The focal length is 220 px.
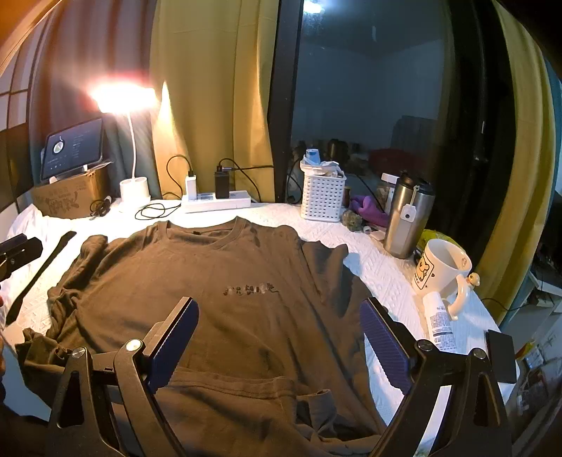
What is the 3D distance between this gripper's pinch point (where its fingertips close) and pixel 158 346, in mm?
78

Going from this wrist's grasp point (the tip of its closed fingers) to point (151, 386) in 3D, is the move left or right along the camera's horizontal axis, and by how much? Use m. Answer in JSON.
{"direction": "left", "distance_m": 0.046}

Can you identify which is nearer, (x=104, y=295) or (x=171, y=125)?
(x=104, y=295)

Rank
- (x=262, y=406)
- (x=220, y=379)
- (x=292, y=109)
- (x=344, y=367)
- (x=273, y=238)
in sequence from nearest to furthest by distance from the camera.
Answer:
(x=262, y=406) → (x=220, y=379) → (x=344, y=367) → (x=273, y=238) → (x=292, y=109)

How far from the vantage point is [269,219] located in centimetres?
52.2

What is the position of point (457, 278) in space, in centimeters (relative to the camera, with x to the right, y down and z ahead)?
(27.4, 5.7, 24.5)

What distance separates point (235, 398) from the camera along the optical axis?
0.540ft

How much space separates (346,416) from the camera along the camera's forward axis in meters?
0.156

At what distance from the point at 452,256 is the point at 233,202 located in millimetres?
529

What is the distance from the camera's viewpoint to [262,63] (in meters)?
0.348

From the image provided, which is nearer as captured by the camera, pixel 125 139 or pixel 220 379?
pixel 220 379

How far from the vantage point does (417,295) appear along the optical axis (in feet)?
1.022

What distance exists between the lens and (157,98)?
392 millimetres

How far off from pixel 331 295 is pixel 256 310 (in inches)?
4.30

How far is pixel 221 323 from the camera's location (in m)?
0.258

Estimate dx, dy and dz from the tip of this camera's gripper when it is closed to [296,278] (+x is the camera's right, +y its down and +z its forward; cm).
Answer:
(2.6, 2.2, 20.6)

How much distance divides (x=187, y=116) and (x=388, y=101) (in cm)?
60.3

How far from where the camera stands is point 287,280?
1.093 feet

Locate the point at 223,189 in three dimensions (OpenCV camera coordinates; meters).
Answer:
(-0.145, -0.135, 0.545)

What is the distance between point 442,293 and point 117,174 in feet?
2.843

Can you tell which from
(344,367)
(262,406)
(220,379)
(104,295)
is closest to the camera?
(262,406)

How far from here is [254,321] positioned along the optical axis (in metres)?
0.266

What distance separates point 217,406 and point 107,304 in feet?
0.769

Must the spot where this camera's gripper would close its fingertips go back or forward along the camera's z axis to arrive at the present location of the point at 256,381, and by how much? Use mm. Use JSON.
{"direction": "forward", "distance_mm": 62}

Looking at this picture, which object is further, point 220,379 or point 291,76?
point 291,76

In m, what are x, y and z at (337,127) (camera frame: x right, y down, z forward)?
(0.173, -0.333, 0.556)

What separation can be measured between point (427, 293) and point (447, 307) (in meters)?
0.048
